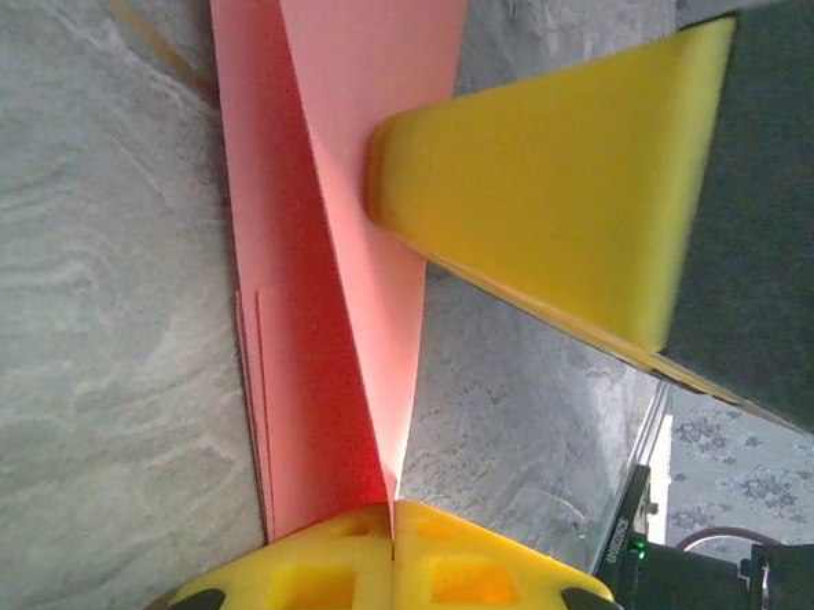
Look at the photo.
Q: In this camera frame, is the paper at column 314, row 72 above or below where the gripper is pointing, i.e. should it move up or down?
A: up
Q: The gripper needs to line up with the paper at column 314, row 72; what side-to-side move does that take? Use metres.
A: 0.011 left
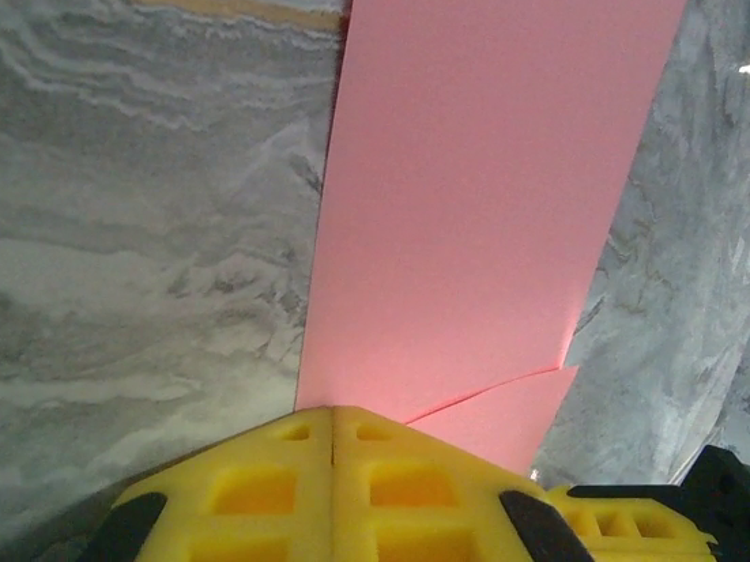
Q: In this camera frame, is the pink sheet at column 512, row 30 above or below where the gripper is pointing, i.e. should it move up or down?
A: up
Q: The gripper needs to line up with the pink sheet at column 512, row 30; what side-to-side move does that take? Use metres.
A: 0.031 right
